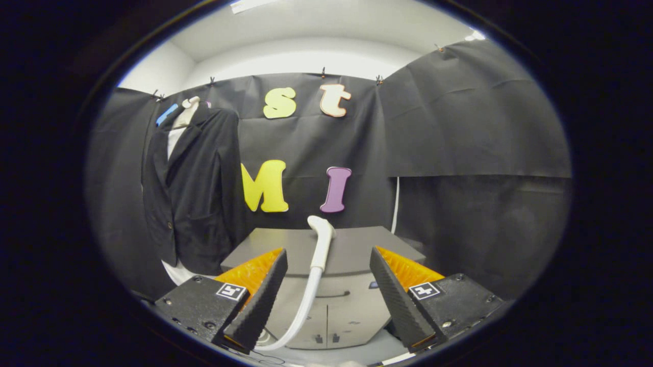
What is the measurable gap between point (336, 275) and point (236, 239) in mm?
340

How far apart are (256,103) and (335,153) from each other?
0.582 m

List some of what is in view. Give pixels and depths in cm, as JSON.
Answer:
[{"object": "grey cabinet", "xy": [352, 254], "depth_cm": 44.2}]

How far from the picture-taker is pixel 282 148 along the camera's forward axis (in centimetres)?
82.8

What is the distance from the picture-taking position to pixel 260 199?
81.9 centimetres

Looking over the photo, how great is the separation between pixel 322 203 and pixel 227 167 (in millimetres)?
571

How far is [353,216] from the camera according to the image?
3.130 ft

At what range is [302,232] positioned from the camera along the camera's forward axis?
1.998 feet

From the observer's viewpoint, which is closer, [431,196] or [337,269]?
[337,269]

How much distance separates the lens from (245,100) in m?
0.760

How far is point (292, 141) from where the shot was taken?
0.837 m

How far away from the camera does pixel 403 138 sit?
0.765 m

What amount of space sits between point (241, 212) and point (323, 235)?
27.4 cm

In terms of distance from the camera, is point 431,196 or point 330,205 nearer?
point 431,196

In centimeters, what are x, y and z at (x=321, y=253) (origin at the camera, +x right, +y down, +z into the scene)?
(-2.4, 17.2, 36.9)

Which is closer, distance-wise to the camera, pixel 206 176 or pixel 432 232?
pixel 206 176

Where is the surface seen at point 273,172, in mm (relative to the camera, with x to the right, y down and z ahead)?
(-299, -107, 820)

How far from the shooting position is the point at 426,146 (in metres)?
0.635
